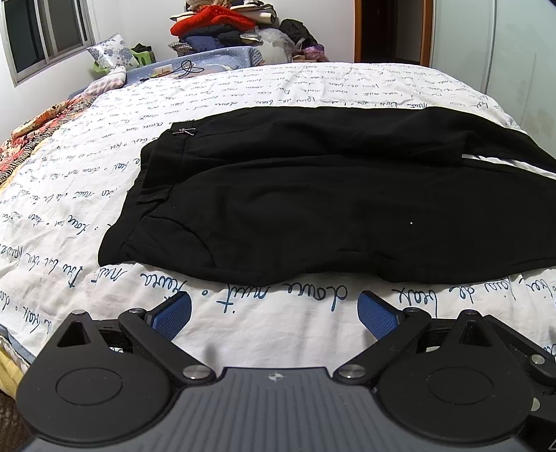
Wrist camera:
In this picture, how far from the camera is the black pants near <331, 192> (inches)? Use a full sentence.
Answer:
Measured from the camera, the black pants near <331, 192> are 10 in away.
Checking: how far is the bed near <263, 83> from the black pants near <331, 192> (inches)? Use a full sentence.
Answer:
distance from the bed near <263, 83> to the black pants near <331, 192> is roughly 19 in
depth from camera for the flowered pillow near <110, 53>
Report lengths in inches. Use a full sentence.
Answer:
The flowered pillow near <110, 53> lies at roughly 69 in from the camera.
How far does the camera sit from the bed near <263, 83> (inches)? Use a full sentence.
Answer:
The range from the camera to the bed near <263, 83> is 23 in.
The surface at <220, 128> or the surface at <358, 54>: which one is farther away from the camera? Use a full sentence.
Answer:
Ranking the surface at <220, 128> and the surface at <358, 54> by depth, the farther comes out as the surface at <358, 54>.
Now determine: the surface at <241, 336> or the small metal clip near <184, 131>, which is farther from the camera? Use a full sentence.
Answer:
Of the two, the surface at <241, 336> and the small metal clip near <184, 131>, the farther is the small metal clip near <184, 131>.
